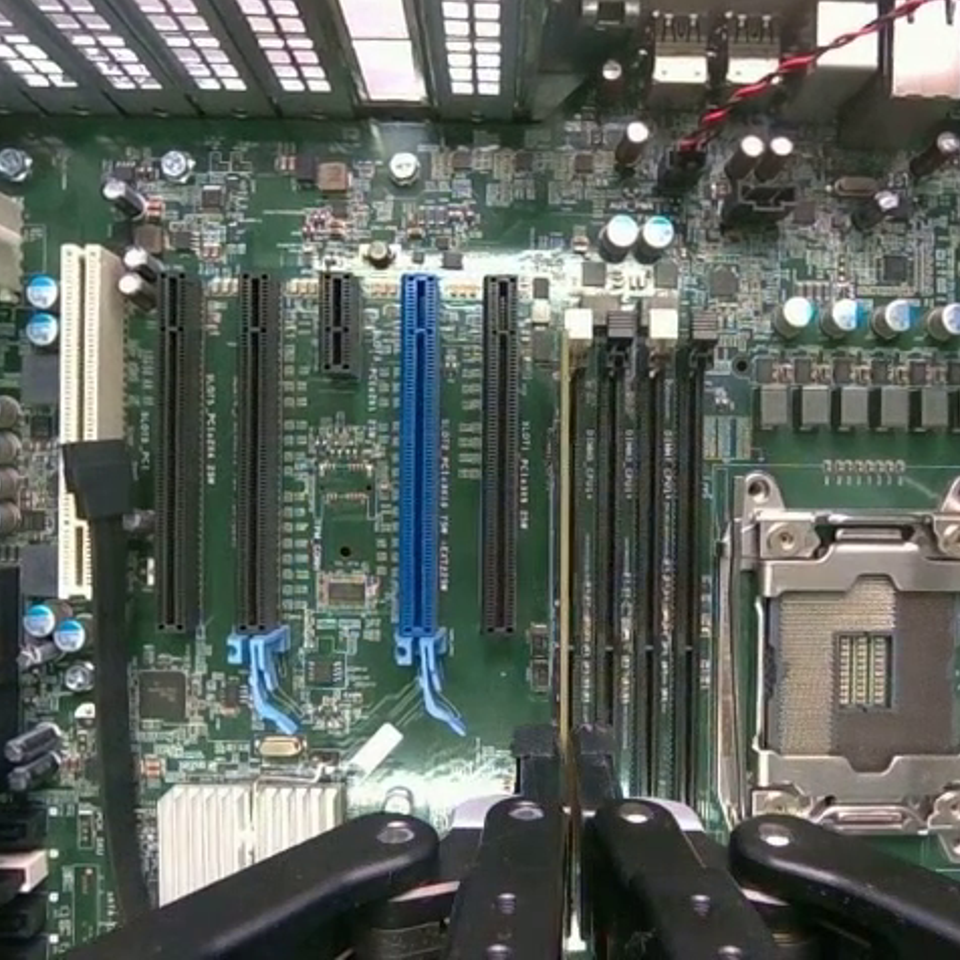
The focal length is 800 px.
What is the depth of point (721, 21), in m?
0.189
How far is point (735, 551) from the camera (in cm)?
20.0
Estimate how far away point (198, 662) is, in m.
0.205
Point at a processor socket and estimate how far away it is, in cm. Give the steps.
Location: (876, 602)
Edges: (864, 511), (869, 832)
Apparent size = √((869 - 864)² + (832 - 511)²) = 321 px
Actual size ≈ 8.3 cm
Depth = focal length · actual size / apparent size = 800 · 8.3 / 321 = 20.7 cm
